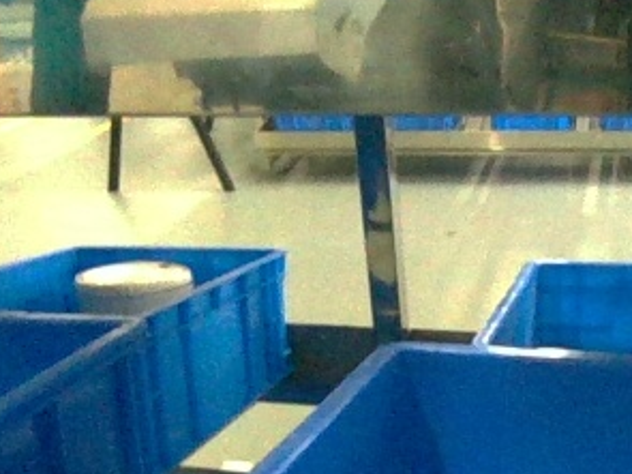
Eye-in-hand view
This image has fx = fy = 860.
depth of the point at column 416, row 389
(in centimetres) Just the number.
64.2
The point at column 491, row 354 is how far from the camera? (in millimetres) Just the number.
619
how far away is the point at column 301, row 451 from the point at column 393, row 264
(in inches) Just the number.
23.1
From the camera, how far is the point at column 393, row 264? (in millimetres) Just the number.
1037
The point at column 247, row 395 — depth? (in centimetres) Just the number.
102.2
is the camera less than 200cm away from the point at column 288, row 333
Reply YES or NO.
YES
